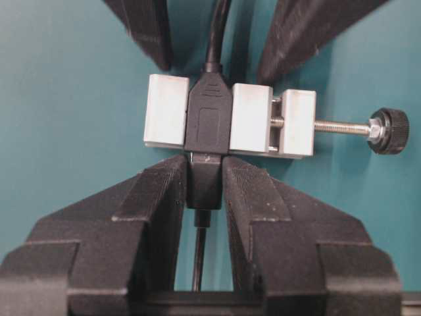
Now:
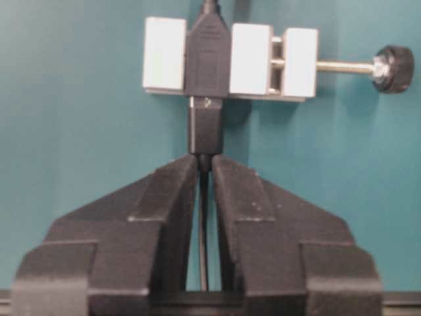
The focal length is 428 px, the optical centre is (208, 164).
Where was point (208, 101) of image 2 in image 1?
[208, 157]
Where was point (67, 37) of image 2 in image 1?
[70, 88]
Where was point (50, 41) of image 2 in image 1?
[53, 91]
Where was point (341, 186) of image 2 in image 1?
hidden
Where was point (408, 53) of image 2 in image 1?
[403, 116]
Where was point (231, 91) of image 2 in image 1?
[231, 147]
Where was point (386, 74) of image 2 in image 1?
[381, 135]
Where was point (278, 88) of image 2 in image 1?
[277, 146]
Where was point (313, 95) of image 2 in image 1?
[311, 153]
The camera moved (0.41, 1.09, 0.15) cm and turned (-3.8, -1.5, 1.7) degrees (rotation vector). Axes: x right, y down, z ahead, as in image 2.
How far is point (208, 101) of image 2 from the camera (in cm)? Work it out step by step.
In image 1: (208, 157)
Lens distortion: small
With the camera's turn undone = (208, 157) rotated by (3.8, 1.5, -1.7) degrees = (219, 128)
Parallax in y = 128 - 101 = 27 px
Pixels from centre = 128 - 164 = -36 px
Depth = (focal length * move down - pixels from centre * move ahead) / parallax = (428 * 1.09 - (-36) * 0.15) / 27 = (466.52 - (-5.4)) / 27 = 471.92 / 27 = 17.5 cm
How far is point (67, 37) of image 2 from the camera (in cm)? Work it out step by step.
In image 1: (70, 88)
Lens distortion: small
With the camera's turn undone = (70, 88) rotated by (3.8, 1.5, -1.7) degrees = (78, 63)
Parallax in y = 63 - 37 = 26 px
Pixels from centre = 63 - 164 = -101 px
Depth = (focal length * move down - pixels from centre * move ahead) / parallax = (428 * 1.09 - (-101) * 0.15) / 26 = (466.52 - (-15.15)) / 26 = 481.67 / 26 = 18.5 cm
